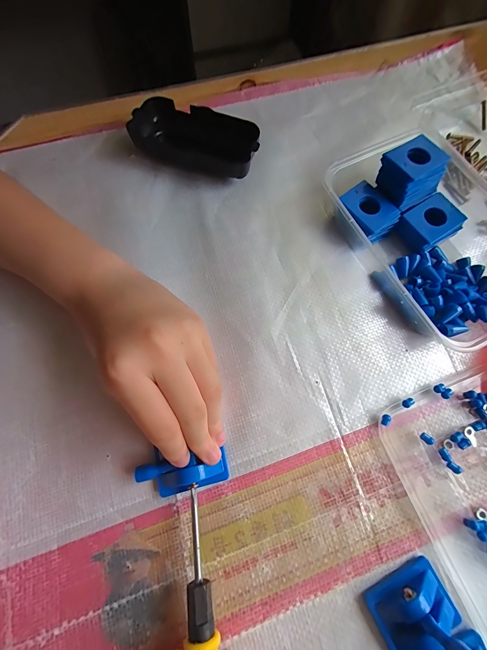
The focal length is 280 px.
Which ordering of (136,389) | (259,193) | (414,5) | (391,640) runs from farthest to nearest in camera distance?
(414,5), (259,193), (391,640), (136,389)

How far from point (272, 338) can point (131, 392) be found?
0.111 metres

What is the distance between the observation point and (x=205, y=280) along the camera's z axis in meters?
0.227

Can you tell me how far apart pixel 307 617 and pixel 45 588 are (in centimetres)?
15.1

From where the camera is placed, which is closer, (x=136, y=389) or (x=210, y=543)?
(x=136, y=389)

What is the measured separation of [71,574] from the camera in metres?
0.164

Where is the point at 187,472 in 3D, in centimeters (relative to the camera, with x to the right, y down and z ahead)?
(-3.4, 8.9, 16.9)

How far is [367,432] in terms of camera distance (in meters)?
0.194

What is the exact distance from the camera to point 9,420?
0.618ft

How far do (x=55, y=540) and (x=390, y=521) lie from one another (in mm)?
207

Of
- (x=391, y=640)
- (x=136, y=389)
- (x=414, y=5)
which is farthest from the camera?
(x=414, y=5)

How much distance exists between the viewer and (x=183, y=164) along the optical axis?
0.847ft

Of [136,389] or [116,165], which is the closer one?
[136,389]

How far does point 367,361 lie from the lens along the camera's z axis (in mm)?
208

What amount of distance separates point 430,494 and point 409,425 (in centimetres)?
4.3

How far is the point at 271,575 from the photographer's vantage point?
16.7cm

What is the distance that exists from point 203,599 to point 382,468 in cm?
12.9

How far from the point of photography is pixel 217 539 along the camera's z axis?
0.560 feet

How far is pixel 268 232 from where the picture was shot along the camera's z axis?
0.789ft

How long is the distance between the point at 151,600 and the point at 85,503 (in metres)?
0.067

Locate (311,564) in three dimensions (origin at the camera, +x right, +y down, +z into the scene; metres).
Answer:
(0.041, 0.145, 0.170)

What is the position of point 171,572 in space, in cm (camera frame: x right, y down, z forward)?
(-4.2, 14.5, 16.4)

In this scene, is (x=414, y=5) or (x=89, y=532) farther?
(x=414, y=5)
